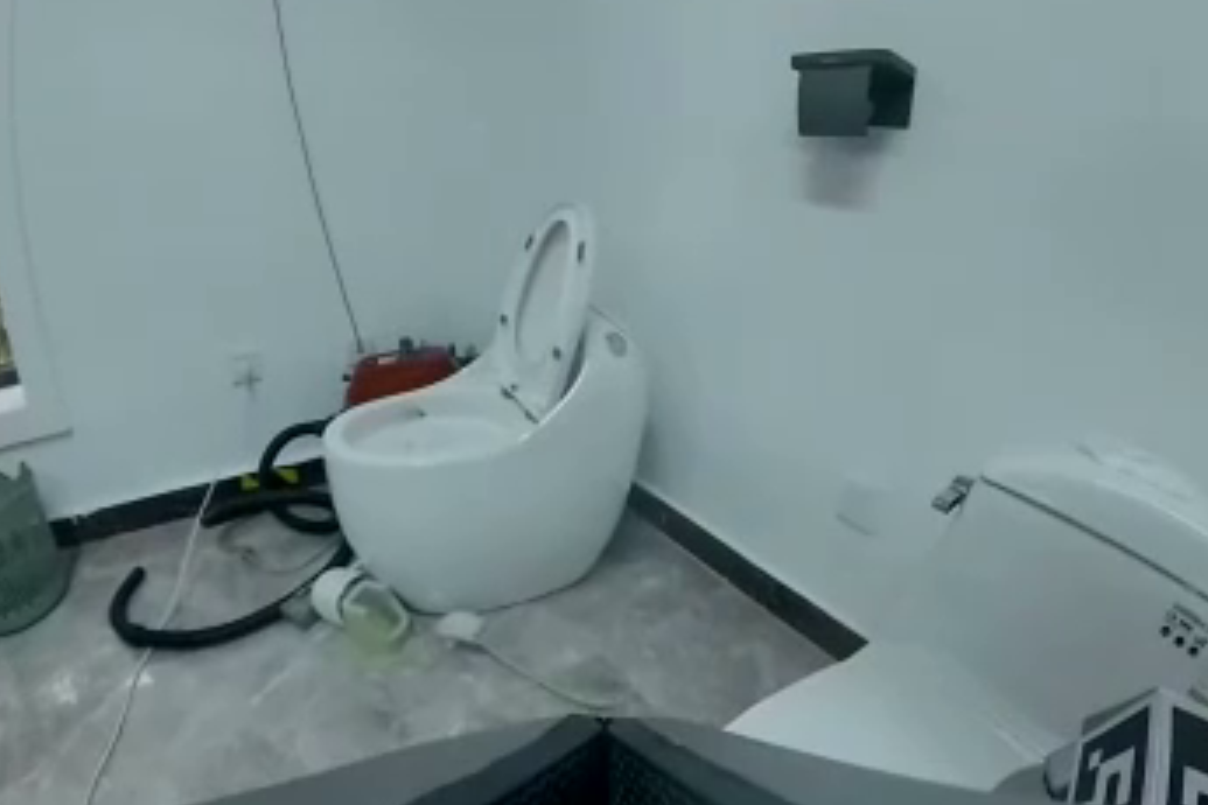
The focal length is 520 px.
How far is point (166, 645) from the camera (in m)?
0.919
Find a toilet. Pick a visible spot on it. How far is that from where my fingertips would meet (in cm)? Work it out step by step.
Where the fingertips would meet: pixel (642, 690), depth ≈ 11.0 cm
Toilet: pixel (481, 484), depth ≈ 96.1 cm
Ahead = object depth − fingertip depth = 96.1 − 11.0 = 85.1 cm
Right of the fingertips ≈ -23.9 cm
Down from the fingertips ≈ 1.3 cm
Total distance = √(ahead² + right² + down²) = √(85.1² + (-23.9)² + 1.3²) = 88.4 cm
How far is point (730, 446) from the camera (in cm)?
122.7
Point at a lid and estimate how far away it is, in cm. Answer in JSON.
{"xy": [537, 313], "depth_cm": 116.7}
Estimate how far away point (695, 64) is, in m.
1.015
